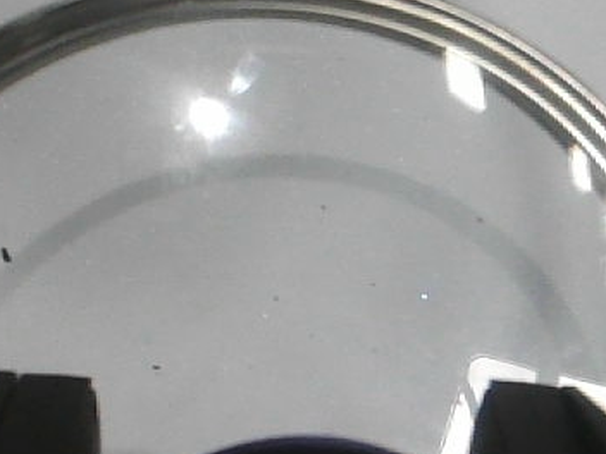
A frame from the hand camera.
1. Would you say the spot at (274, 300) lies more than 10 centimetres from where the camera is?
(1) Yes
(2) No
(1)
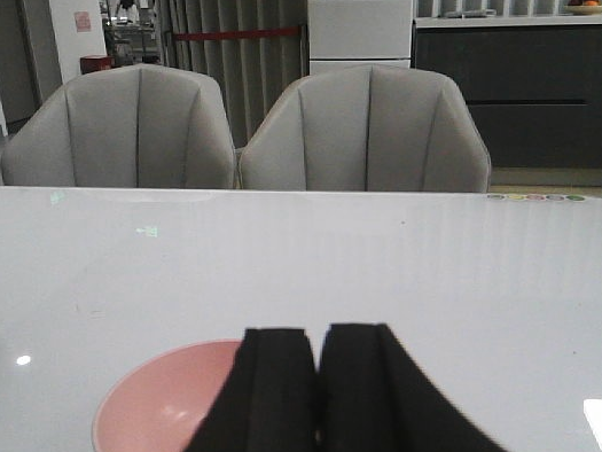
2. Would you say the spot at (578, 310) lies more than 100 centimetres from where the camera is?
(1) Yes
(2) No
(2)
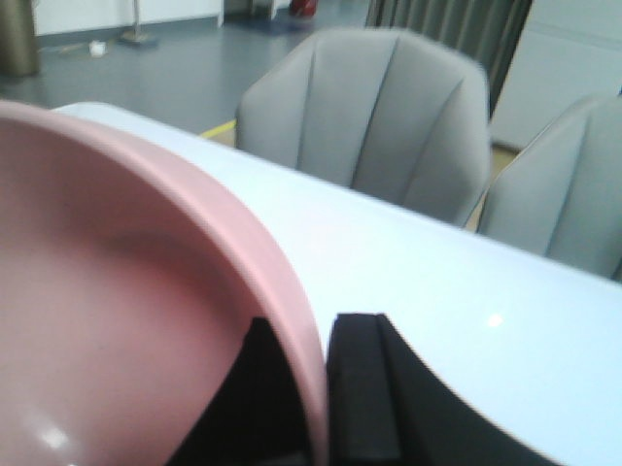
3. Would you say the spot at (116, 401) lies more than 20 centimetres from where the camera is?
(1) Yes
(2) No
(2)
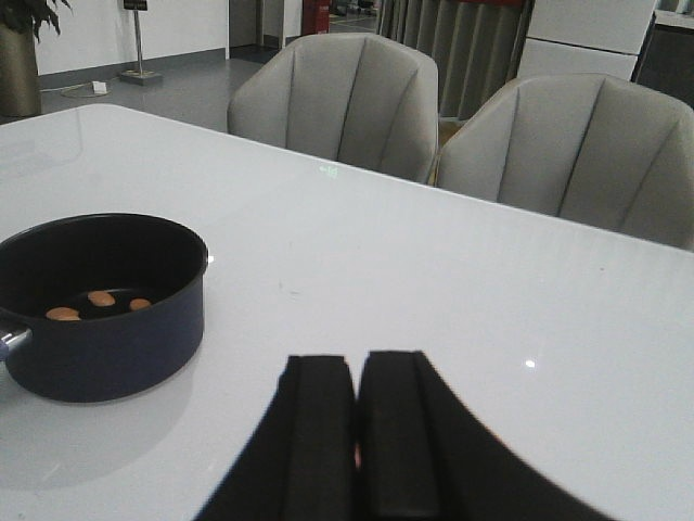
4. Would you say the spot at (85, 170) lies more than 100 centimetres from where the camera is?
(1) Yes
(2) No
(2)
